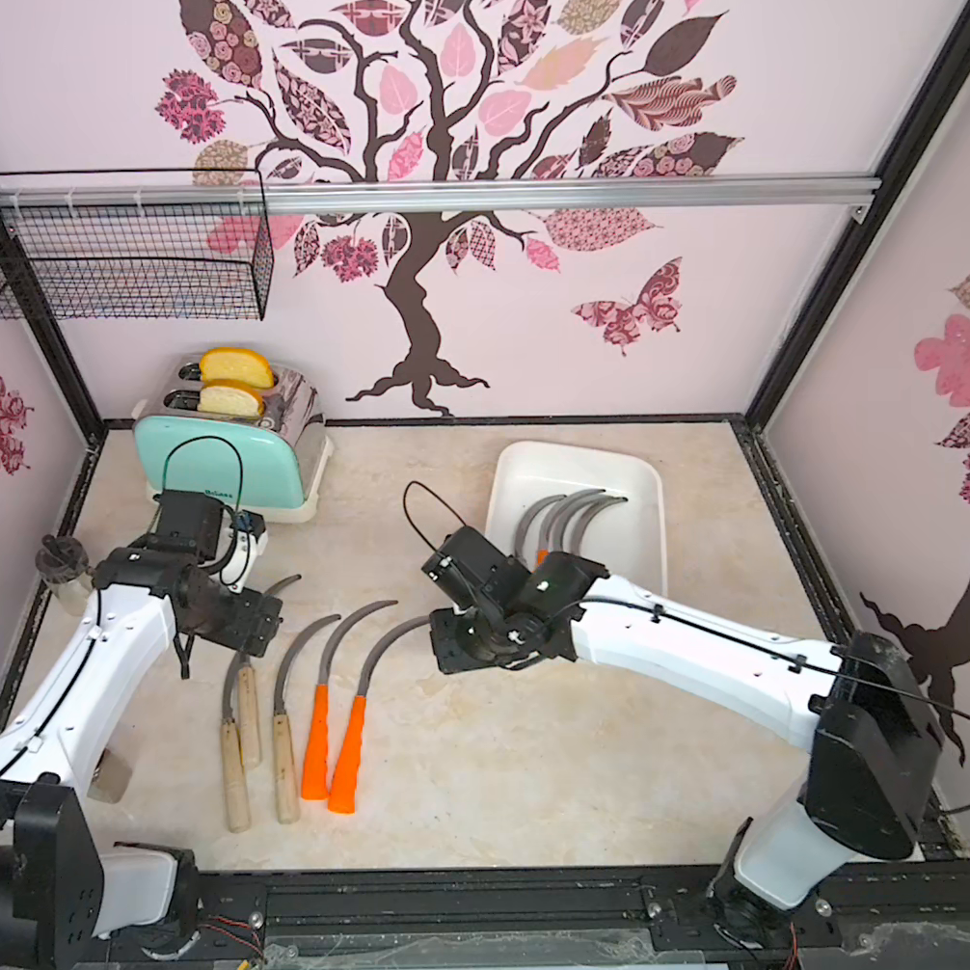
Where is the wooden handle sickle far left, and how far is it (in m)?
(237, 791), 0.836 m
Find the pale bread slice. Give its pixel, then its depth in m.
(228, 398), 0.998 m
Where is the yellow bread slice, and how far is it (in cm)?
(225, 361), 101.7 cm
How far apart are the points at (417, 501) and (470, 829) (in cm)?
49.4
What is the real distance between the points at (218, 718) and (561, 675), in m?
0.456
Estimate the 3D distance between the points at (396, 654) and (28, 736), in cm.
57.2
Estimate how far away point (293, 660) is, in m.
0.951
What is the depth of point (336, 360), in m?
1.205
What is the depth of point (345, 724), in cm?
89.6
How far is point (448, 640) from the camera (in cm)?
73.5
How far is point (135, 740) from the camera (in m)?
0.896
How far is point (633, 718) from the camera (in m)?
0.903
